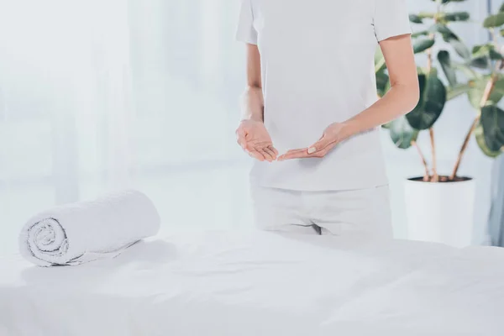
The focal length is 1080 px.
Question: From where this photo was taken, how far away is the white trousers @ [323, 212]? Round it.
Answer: 276 centimeters

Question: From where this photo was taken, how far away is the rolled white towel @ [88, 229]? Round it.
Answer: 254 centimeters

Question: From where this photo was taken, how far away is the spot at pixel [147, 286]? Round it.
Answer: 232 centimeters

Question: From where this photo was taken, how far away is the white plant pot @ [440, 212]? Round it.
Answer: 443 centimeters

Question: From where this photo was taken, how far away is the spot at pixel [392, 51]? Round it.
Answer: 278 centimeters

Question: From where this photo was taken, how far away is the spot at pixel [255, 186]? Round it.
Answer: 286 centimeters

